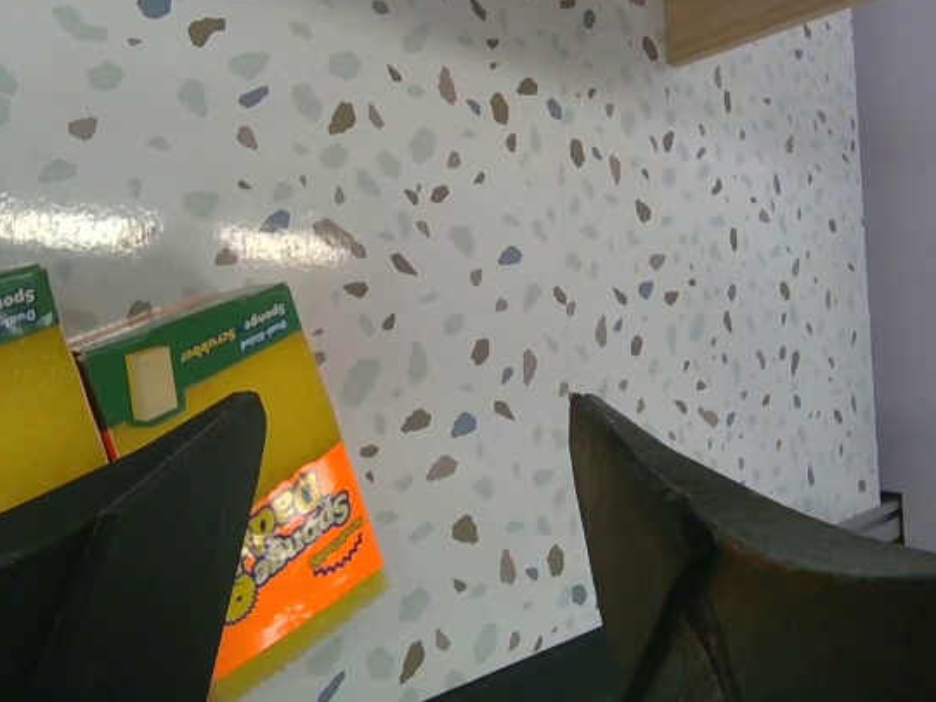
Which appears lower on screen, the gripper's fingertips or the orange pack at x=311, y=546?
The orange pack at x=311, y=546.
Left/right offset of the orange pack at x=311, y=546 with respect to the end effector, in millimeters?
Left: 41mm.
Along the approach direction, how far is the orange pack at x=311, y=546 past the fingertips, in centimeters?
1.0cm.
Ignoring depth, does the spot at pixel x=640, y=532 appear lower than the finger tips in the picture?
Yes.
